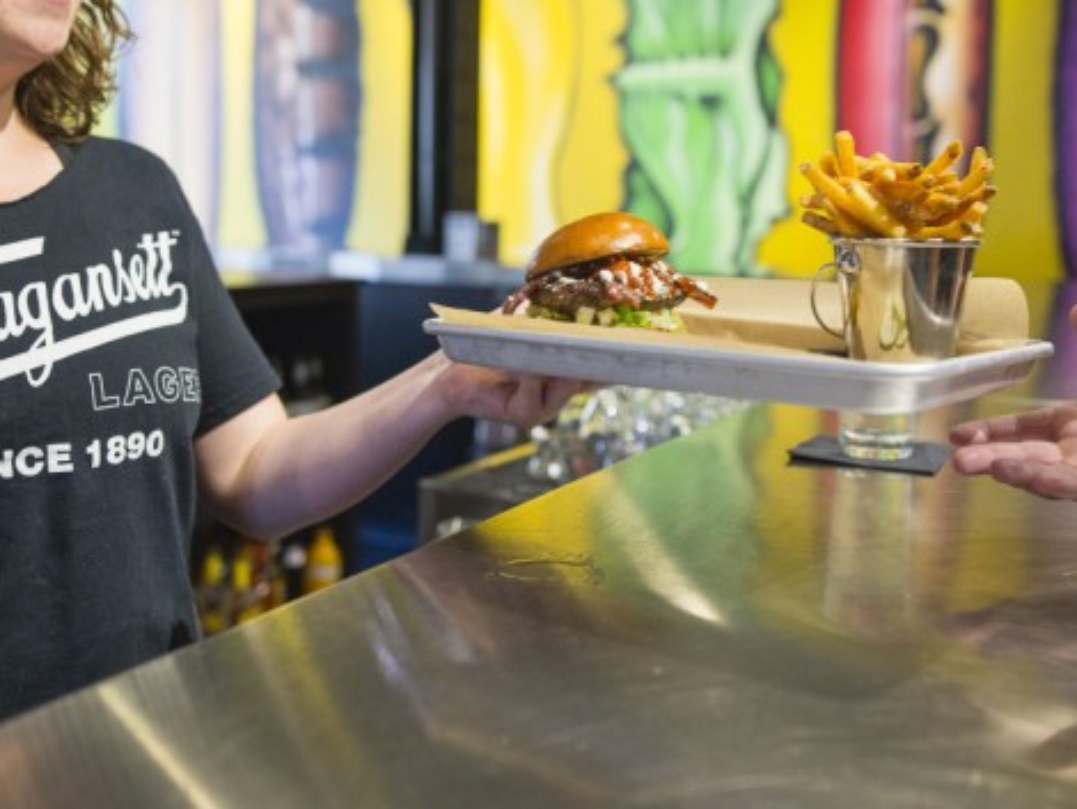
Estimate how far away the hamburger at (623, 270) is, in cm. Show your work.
Edge pixels: (517, 290), (717, 302)
Real span ≈ 22.7 cm
Apparent span = √((717 - 517)² + (302 - 290)²) = 200 px
Focal length ≈ 1260 px
Depth = focal length × real span / apparent span = 1260 × 22.7 / 200 = 143.0 cm
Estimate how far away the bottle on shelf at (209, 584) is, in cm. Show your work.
Edge pixels: (211, 544), (211, 635)
Real span ≈ 24.0 cm
Apparent span = 635 - 544 = 91 px
Depth = focal length × real span / apparent span = 1260 × 24.0 / 91 = 332.3 cm
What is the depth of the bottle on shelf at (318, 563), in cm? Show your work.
Edge pixels: (321, 525), (320, 590)
Real span ≈ 19.1 cm
Apparent span = √((321 - 320)² + (590 - 525)²) = 65 px
Depth = focal length × real span / apparent span = 1260 × 19.1 / 65 = 370.2 cm
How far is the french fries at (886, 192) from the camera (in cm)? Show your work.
Edge pixels: (806, 184), (996, 190)
Real span ≈ 17.5 cm
Apparent span = √((996 - 806)² + (190 - 184)²) = 190 px
Depth = focal length × real span / apparent span = 1260 × 17.5 / 190 = 116.1 cm
